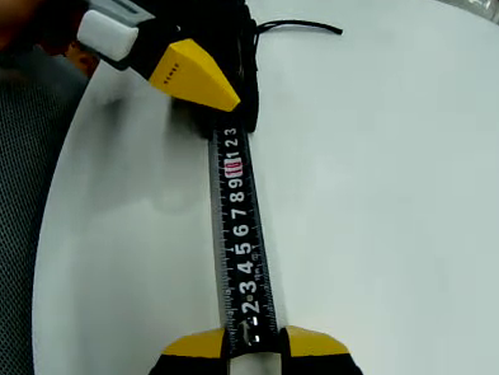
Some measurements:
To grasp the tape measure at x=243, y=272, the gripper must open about 1 in.
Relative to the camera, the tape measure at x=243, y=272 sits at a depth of 5 in.
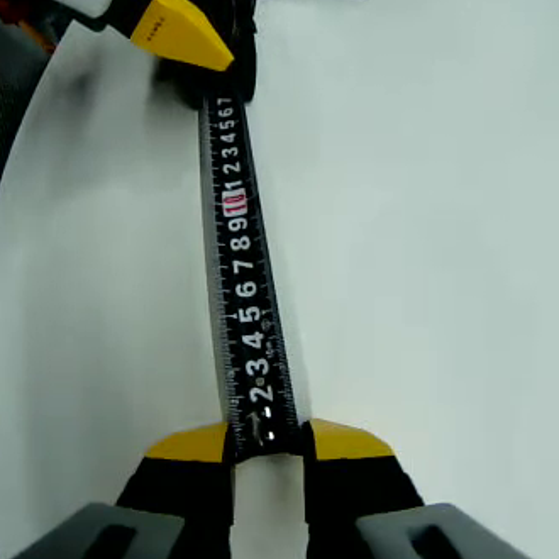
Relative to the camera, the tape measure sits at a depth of 5 in.
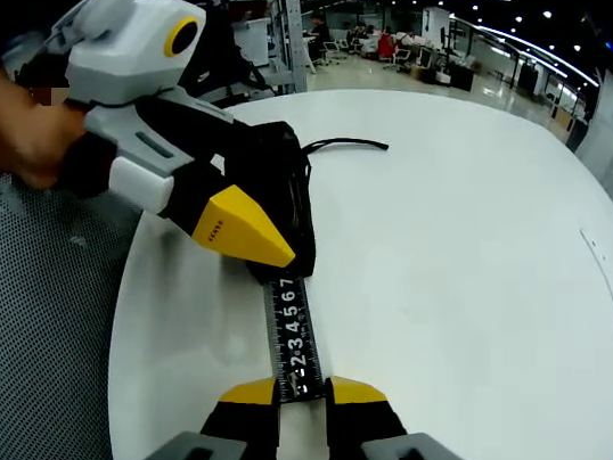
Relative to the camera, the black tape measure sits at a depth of 4 in.
